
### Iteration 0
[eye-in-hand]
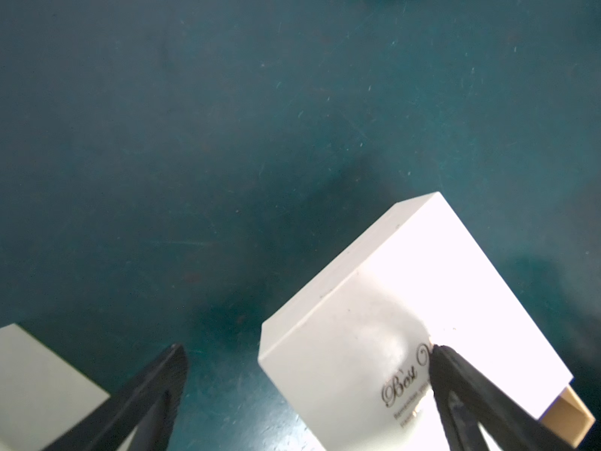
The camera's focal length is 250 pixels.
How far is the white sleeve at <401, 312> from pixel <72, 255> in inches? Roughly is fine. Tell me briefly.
Roughly 6in in a straight line.
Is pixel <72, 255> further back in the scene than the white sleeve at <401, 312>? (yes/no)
Yes.
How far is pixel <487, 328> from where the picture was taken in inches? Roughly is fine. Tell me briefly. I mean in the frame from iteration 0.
4in.
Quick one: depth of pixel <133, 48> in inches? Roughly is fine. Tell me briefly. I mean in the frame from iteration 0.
About 5in.

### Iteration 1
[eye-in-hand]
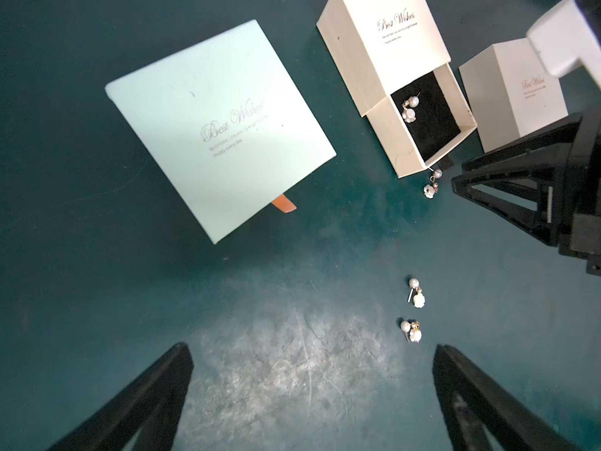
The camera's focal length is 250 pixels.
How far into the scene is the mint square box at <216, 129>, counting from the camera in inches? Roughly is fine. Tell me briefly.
5in from the camera.
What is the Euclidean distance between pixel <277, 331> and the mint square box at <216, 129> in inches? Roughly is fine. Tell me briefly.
Straight line: 5in.
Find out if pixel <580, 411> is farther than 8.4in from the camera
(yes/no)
Yes.

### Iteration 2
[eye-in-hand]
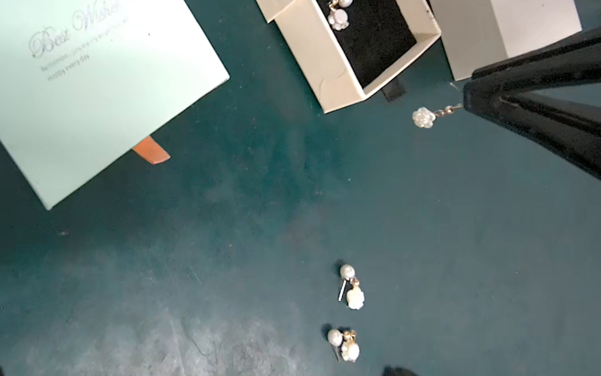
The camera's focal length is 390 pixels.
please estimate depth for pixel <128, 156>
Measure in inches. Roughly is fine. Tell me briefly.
Roughly 7in.
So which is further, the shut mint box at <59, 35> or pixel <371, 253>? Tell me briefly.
Pixel <371, 253>.
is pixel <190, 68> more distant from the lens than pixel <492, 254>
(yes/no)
No.
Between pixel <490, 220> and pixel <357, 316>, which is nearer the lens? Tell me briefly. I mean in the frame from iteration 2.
Going with pixel <357, 316>.
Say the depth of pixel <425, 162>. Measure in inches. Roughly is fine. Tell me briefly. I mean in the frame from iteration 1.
Roughly 8in from the viewpoint.

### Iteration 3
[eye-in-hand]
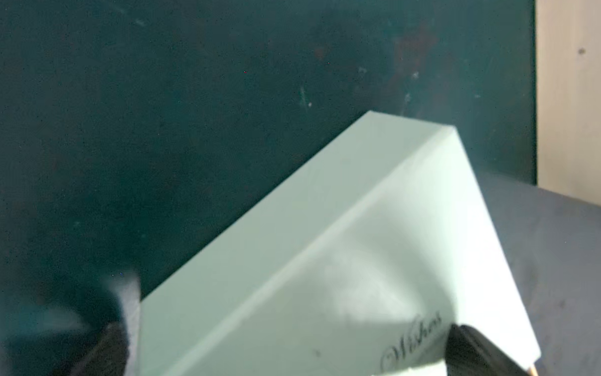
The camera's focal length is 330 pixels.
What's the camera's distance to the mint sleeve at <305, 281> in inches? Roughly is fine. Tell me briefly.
Roughly 3in from the viewpoint.
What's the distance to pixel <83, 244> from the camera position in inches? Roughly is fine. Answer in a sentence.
The depth is 3in.
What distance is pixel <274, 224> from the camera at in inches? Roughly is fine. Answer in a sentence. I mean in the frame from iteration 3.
Its depth is about 4in.

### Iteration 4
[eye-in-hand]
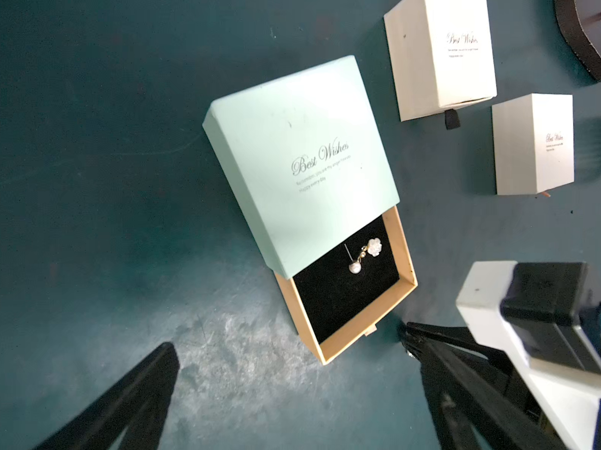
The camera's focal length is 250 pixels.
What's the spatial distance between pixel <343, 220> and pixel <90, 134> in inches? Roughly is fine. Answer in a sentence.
I'd say 5in.
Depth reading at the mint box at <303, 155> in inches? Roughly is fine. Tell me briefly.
5in, roughly.
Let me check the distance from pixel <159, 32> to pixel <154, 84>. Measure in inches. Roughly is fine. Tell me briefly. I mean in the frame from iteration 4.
Straight line: 1in.

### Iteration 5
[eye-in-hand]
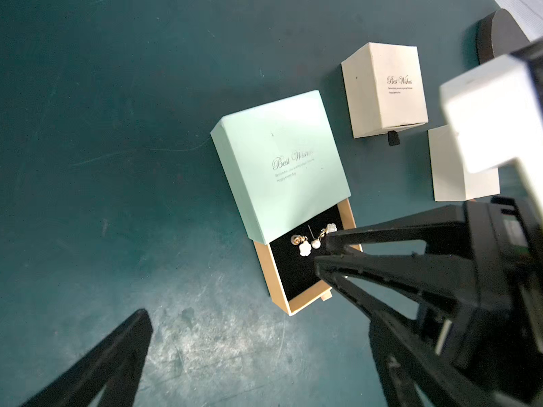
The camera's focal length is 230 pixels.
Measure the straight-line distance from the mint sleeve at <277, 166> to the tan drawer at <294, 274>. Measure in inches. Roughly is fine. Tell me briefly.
Close to 4in.
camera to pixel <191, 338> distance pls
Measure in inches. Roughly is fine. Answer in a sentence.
Pixel <191, 338> sits about 7in away.
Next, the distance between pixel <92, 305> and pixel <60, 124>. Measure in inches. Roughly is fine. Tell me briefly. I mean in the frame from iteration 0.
About 3in.
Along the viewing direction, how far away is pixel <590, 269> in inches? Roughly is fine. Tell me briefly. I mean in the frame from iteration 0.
About 5in from the camera.
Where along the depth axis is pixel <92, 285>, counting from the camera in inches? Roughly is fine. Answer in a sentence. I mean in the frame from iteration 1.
It's 6in away.
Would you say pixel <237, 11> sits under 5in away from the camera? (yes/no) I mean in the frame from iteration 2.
No.
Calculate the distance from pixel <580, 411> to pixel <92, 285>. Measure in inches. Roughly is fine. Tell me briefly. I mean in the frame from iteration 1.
roughly 19in
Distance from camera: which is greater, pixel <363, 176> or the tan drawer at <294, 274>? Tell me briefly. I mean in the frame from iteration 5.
Looks like pixel <363, 176>.
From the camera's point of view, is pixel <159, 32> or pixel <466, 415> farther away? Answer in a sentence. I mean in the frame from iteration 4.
Pixel <159, 32> sits farther back.
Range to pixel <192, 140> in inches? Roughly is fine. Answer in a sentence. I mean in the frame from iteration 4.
The camera is 6in from pixel <192, 140>.
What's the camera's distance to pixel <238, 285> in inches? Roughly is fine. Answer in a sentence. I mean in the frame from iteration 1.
I'd say 7in.
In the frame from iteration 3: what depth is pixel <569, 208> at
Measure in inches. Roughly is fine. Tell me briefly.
7in from the camera.
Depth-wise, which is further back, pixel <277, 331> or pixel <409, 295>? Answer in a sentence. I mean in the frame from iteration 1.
Pixel <409, 295> is more distant.
